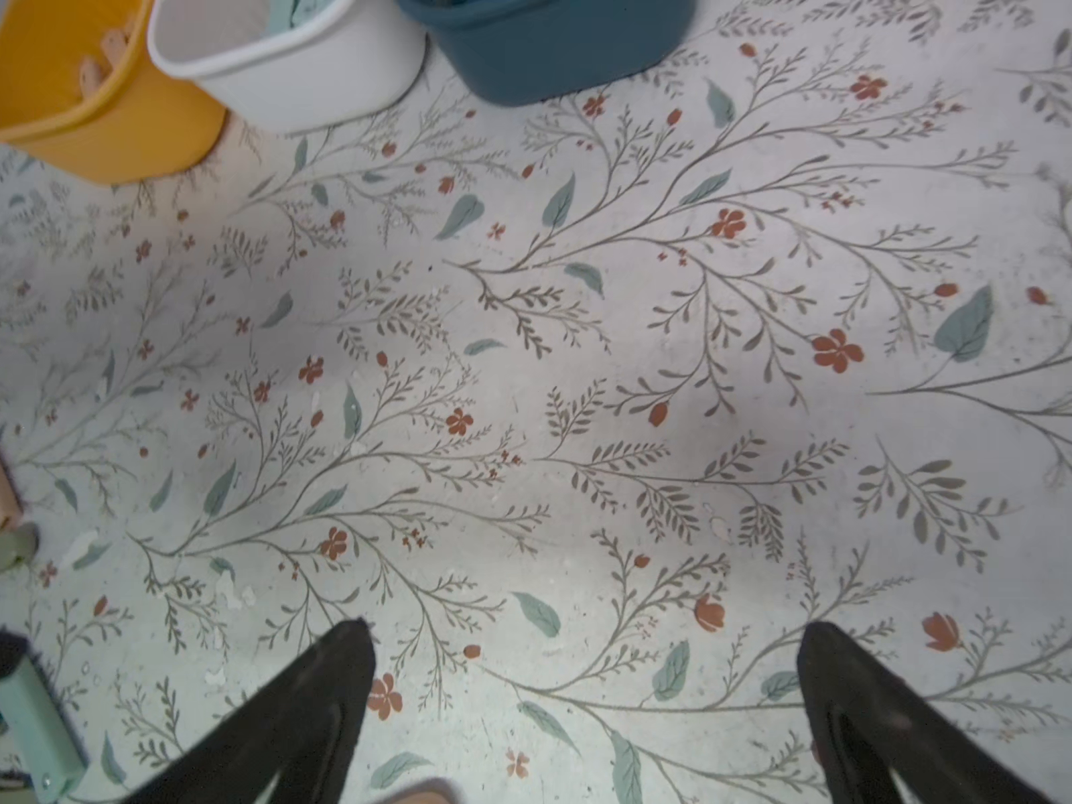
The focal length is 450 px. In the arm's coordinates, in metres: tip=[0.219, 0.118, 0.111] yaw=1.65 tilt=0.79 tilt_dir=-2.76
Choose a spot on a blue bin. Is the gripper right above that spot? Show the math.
Blue bin: at (526, 51)
Spot straight below the gripper: (658, 593)
Error right in the picture: about -0.053 m
Error up in the picture: about 0.245 m
Picture right, in the arm's axes = (cos(yaw), sin(yaw)) = (cos(1.65), sin(1.65)) = (-0.079, 0.997)
Picture up, in the arm's axes = (-sin(yaw), cos(yaw)) = (-0.997, -0.079)
Move = error right * picture right + error up * picture up = -0.053 * (-0.079, 0.997) + 0.245 * (-0.997, -0.079) = (-0.240, -0.072) m
New position = tip + move = (0.219, 0.118) + (-0.240, -0.072) = (-0.021, 0.046) m
Distance to move = sqrt((-0.240)^2 + (-0.072)^2) = 0.251 m
Lined up (within 0.02 m)? 0.251 >= 0.02, so no
